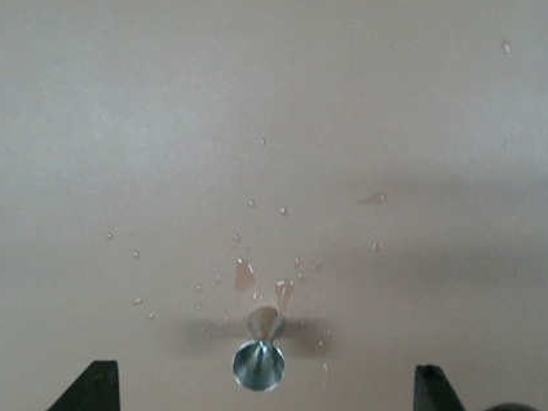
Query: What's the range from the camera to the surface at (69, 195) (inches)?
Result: 22.3 in
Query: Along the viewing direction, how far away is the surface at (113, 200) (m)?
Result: 0.565 m
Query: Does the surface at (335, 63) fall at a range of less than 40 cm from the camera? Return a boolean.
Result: false
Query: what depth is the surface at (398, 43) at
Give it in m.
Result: 0.536 m
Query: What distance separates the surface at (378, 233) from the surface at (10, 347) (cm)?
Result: 43.9 cm
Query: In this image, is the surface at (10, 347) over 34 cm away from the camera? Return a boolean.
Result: true
